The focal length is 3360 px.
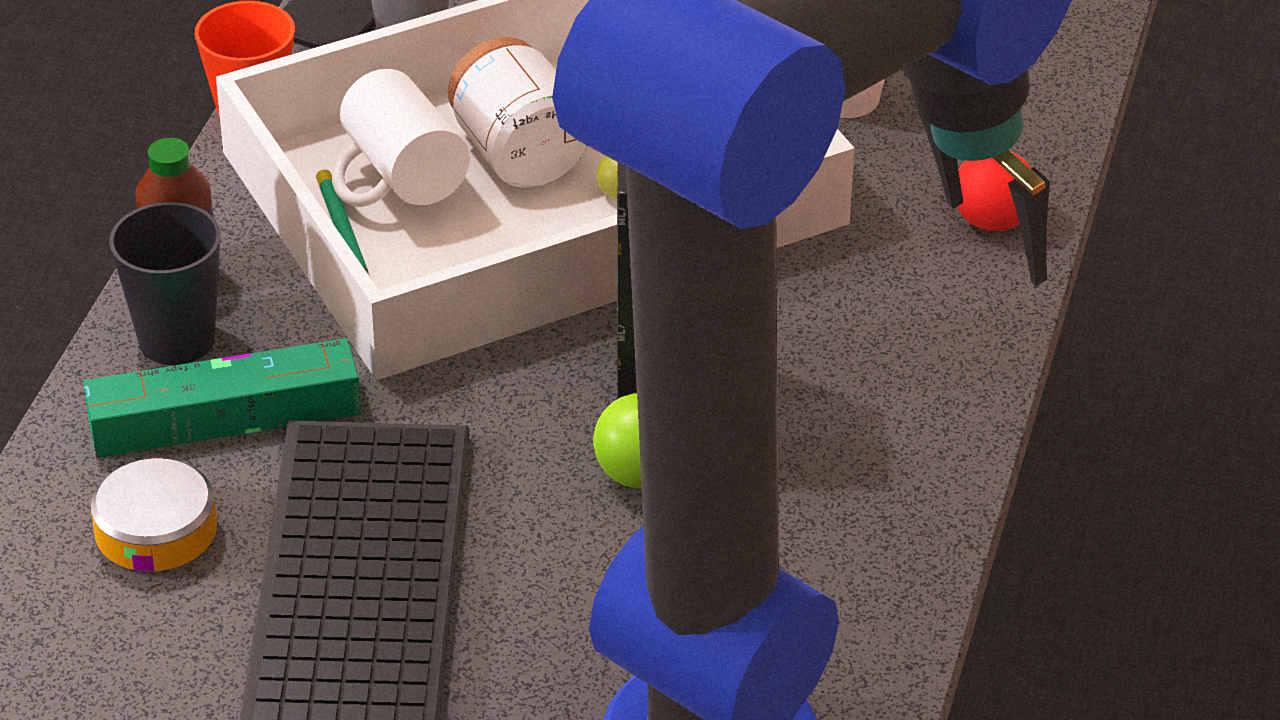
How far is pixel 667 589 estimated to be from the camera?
203.3 cm

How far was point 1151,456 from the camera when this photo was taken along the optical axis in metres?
3.332

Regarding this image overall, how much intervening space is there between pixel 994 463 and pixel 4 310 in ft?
4.661

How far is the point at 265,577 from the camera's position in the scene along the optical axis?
2293 millimetres

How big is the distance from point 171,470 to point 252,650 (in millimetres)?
167

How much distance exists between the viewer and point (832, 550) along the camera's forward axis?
91.96 inches

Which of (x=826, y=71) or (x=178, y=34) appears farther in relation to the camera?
(x=178, y=34)

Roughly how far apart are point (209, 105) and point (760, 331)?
1956 millimetres

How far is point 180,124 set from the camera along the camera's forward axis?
371.7cm

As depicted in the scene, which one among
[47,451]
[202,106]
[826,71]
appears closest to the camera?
[826,71]

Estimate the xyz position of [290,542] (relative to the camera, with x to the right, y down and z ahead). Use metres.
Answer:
(-0.241, 0.126, 2.314)

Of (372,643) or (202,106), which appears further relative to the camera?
(202,106)

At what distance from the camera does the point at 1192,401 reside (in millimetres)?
3392

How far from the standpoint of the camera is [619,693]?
218.9 cm

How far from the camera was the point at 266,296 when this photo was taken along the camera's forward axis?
99.67 inches

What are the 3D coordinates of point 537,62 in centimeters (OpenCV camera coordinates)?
(-8.0, -23.2, 261.1)

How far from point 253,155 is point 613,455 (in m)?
0.428
